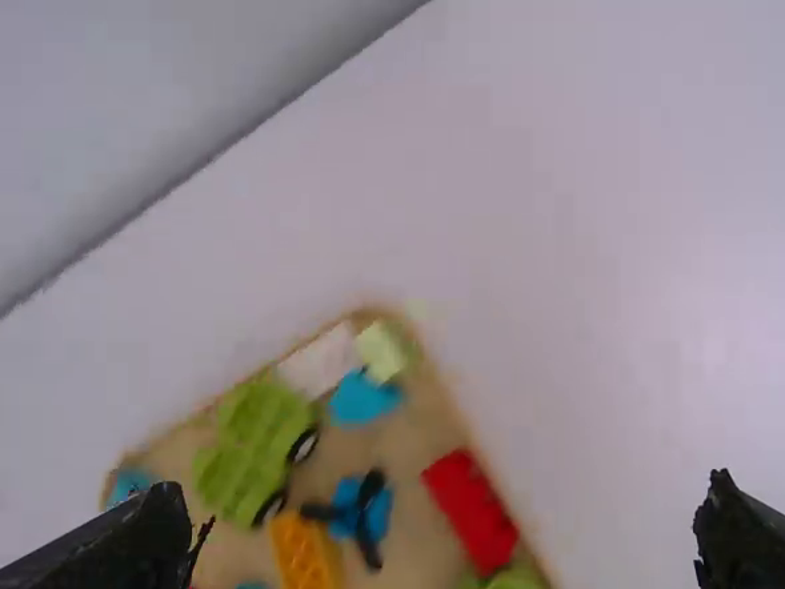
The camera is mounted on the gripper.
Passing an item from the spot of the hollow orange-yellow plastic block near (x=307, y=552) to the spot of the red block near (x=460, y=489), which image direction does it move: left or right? Right.
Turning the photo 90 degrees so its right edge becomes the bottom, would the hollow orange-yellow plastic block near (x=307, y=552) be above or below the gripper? Above.
